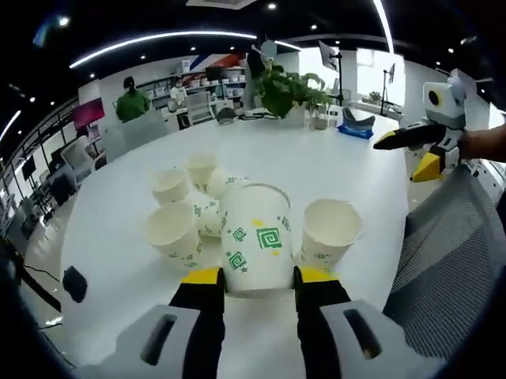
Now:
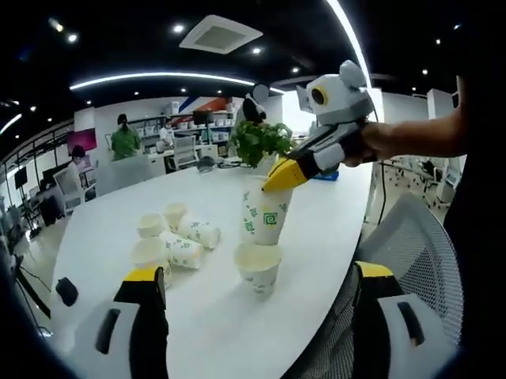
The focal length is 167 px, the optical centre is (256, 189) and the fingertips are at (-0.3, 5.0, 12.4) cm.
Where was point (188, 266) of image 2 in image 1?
[226, 237]
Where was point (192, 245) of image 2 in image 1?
[232, 208]
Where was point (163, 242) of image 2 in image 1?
[191, 207]
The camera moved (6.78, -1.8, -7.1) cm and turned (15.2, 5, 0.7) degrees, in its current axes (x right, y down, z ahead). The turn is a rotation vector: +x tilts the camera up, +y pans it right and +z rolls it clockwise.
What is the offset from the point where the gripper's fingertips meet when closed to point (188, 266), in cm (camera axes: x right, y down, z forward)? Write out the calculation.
Match in image 1: (226, 237)
Lens distortion: too large to triangulate
Depth by eye ≈ 27.8 cm
Right of the camera ≈ -13.2 cm
Down from the camera ≈ 14.9 cm
From the fingertips = (right, down, depth) − fingertips = (-13.2, 14.9, 27.8) − (-0.3, 5.0, 12.4) = (-12.9, 9.9, 15.4) cm
Between the fingers? no
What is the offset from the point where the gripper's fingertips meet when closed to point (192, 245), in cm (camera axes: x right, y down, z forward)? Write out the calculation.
Match in image 1: (232, 208)
Lens distortion: too large to triangulate
Depth by eye ≈ 29.1 cm
Right of the camera ≈ -12.3 cm
Down from the camera ≈ 10.9 cm
From the fingertips = (right, down, depth) − fingertips = (-12.3, 10.9, 29.1) − (-0.3, 5.0, 12.4) = (-12.0, 5.9, 16.7) cm
Between the fingers? no
